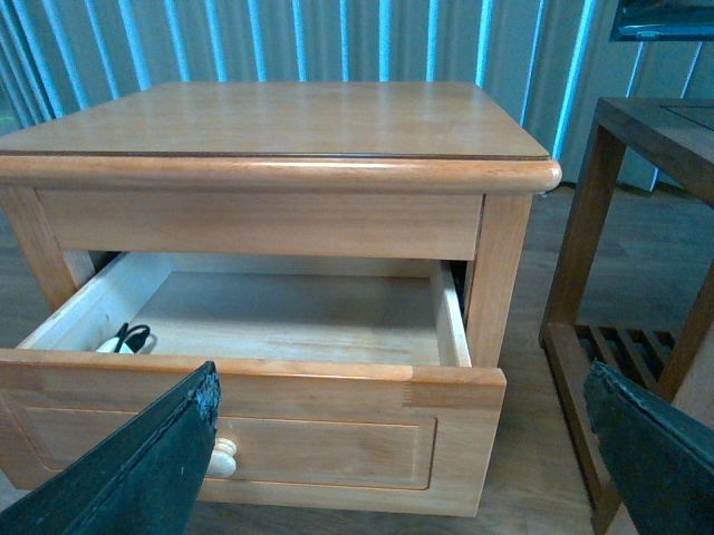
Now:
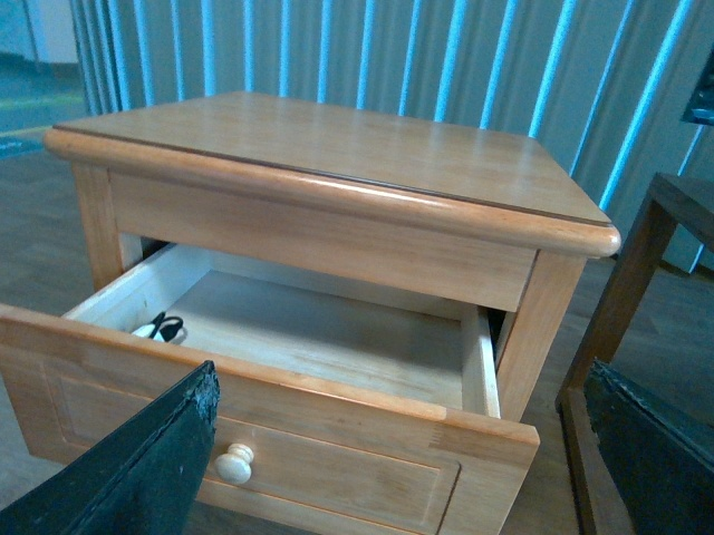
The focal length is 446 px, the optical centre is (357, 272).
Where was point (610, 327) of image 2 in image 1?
[578, 257]
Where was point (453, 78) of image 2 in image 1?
[391, 33]
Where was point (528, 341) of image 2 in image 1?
[491, 286]
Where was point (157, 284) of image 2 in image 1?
[116, 296]
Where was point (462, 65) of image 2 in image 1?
[398, 18]
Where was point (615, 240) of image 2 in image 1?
[556, 172]
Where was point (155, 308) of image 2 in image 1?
[119, 320]
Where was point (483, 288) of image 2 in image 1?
[438, 241]
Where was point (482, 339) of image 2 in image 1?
[447, 292]
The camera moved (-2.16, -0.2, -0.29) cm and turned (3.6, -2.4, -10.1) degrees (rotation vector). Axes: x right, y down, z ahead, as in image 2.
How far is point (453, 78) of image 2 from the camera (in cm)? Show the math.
Match in image 1: (391, 33)
Lens distortion: small
With the camera's turn undone = (391, 33) rotated by (-3.6, 2.4, 10.1) degrees = (446, 77)
Disparity in x = 446 - 453 = -7 px, too small to triangulate
Estimated depth: about 144.5 cm
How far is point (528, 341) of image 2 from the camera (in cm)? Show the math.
Match in image 1: (491, 286)
Lens distortion: small
With the camera's turn undone = (491, 286) rotated by (-3.6, 2.4, 10.1) degrees = (505, 340)
Disparity in x = 505 - 528 = -23 px
Pixels from centre = 505 - 357 = 148 px
Depth = (focal length * move right - pixels from centre * move ahead) / disparity = (446 * (-2.16) - 148 * (-0.29)) / (-23) = (-963.36 - (-42.92)) / (-23) = -920.44 / (-23) = 40.0 cm
